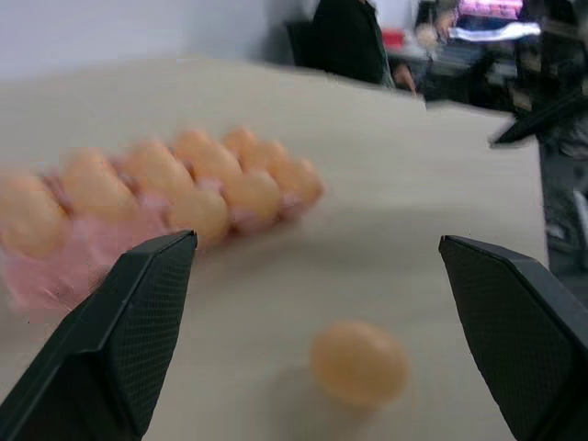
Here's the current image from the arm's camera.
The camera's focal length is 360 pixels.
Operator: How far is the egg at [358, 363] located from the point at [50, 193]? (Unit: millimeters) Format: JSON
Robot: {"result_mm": 225}
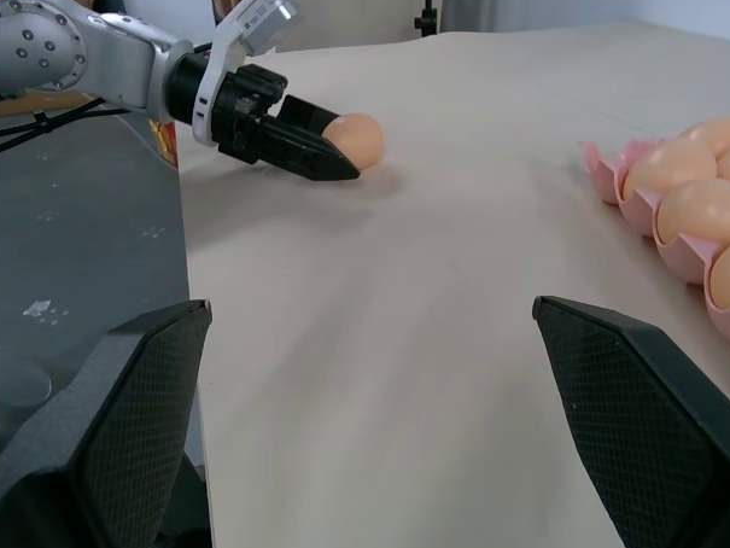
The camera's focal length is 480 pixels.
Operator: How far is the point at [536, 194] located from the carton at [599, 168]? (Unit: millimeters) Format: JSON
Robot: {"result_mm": 41}
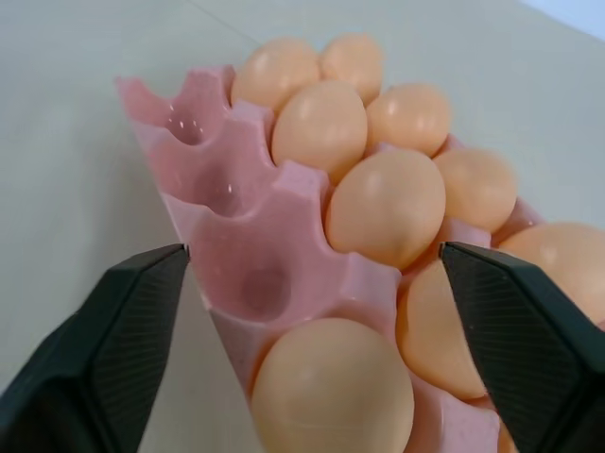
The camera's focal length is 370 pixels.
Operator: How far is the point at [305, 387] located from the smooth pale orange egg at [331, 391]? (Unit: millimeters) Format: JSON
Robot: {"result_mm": 6}
